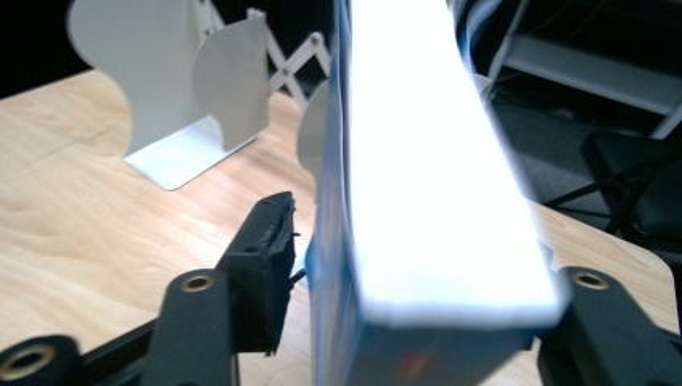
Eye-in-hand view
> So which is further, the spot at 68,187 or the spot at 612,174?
the spot at 612,174
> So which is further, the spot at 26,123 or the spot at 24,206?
the spot at 26,123
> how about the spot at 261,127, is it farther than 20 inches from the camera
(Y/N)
N
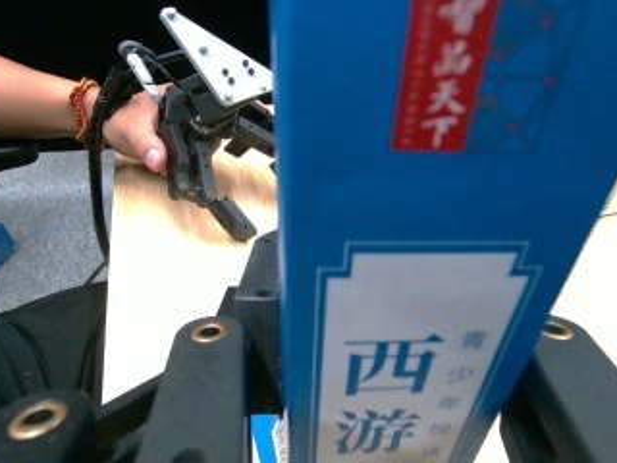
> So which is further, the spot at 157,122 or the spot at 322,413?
the spot at 157,122
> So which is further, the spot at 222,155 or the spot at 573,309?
the spot at 222,155
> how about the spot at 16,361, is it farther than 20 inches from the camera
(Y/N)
N
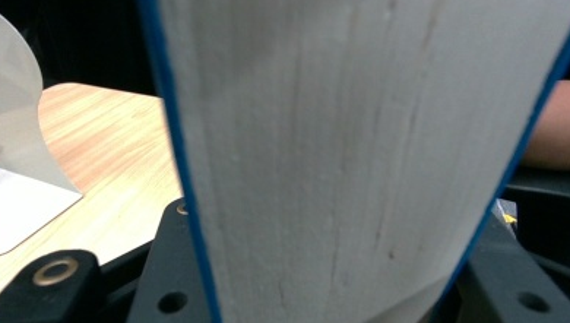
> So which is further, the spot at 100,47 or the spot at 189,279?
the spot at 100,47
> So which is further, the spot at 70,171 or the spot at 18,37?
the spot at 70,171
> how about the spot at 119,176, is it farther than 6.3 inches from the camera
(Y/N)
Y
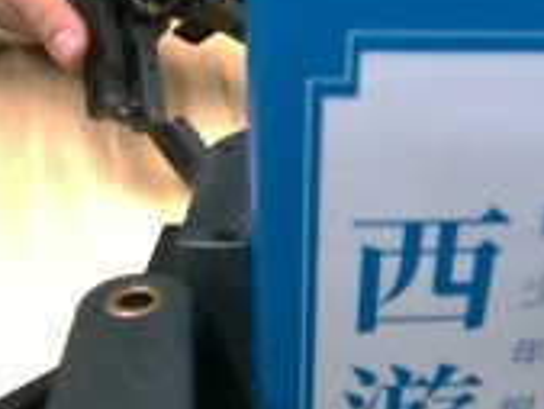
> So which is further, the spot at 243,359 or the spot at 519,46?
the spot at 243,359
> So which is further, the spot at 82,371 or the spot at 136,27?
the spot at 136,27
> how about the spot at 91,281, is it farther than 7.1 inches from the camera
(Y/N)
Y
